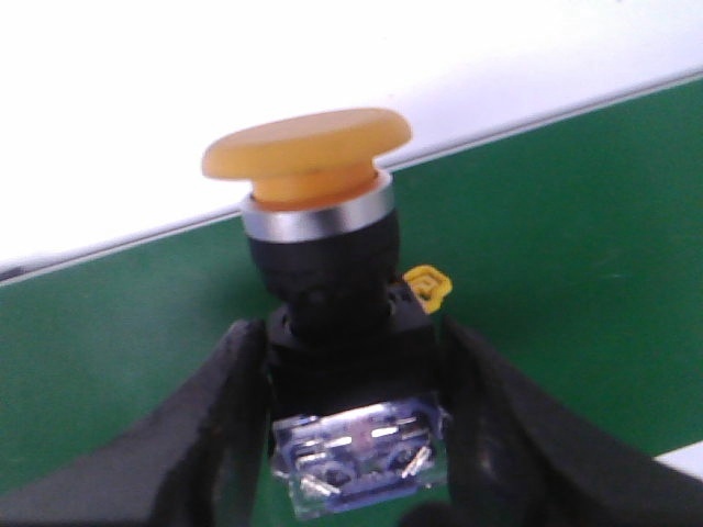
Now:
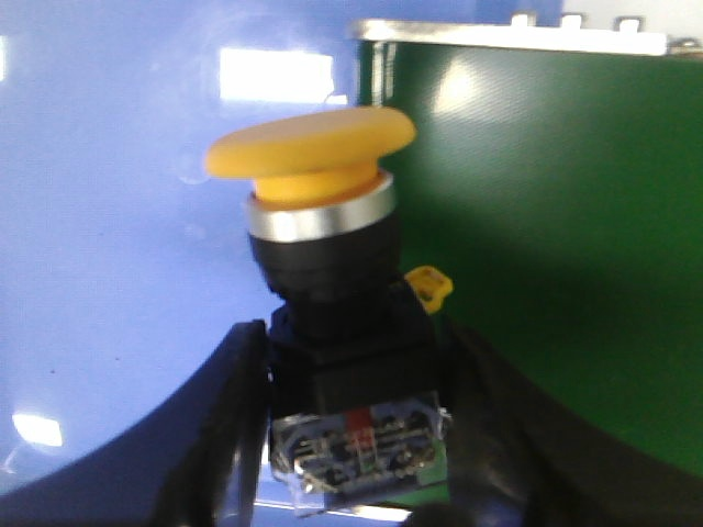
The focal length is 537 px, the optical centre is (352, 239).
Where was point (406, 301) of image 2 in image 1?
on the gripper
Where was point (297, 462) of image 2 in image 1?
moved
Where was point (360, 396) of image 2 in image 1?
moved
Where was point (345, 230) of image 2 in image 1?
moved
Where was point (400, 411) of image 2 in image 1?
moved
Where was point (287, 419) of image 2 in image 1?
moved
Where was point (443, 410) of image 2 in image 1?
moved
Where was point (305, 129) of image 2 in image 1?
moved
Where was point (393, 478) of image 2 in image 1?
moved
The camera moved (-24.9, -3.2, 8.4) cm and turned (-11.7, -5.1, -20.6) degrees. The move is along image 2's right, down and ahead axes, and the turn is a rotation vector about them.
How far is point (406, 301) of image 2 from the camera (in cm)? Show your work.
In image 1: it moves with the camera, so can't triangulate
Estimated depth ≈ 11.8 cm
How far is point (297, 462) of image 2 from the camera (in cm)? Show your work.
In image 1: it moved, so can't triangulate
Estimated depth ≈ 11.2 cm
